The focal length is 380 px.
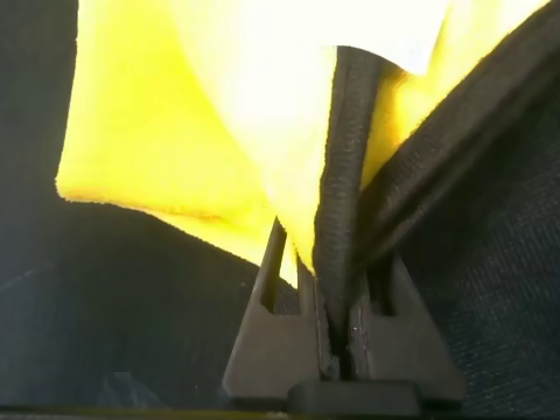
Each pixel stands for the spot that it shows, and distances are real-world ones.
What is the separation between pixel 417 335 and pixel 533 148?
83mm

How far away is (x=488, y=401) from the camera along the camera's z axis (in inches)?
4.84

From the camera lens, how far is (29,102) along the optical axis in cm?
21.8

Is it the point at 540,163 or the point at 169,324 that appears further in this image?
the point at 169,324

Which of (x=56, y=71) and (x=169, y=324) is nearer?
(x=169, y=324)

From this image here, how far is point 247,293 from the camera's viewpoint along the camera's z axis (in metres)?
0.160

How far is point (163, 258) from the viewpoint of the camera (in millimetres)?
177

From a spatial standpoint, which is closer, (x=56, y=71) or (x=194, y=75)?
(x=194, y=75)

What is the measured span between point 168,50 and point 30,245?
0.150m

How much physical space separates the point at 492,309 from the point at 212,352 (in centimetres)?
11.2

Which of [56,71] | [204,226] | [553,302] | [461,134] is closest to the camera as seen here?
[461,134]

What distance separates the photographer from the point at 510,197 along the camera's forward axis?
123mm

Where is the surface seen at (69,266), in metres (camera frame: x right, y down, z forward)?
(-0.110, 0.030, 0.201)

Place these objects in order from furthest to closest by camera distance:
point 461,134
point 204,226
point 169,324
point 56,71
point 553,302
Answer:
point 56,71 > point 169,324 > point 204,226 > point 553,302 > point 461,134

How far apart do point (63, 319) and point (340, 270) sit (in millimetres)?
178

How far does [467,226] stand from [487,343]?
0.130ft

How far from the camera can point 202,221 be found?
14.7 centimetres

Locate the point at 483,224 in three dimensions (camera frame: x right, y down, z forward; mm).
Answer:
(69, 5, 126)

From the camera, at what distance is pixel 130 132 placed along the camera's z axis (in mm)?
136

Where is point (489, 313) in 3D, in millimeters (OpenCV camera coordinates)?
(71, 35, 124)

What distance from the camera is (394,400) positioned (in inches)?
2.55

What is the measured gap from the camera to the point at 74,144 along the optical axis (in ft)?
0.446

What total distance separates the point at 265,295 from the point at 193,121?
0.241ft
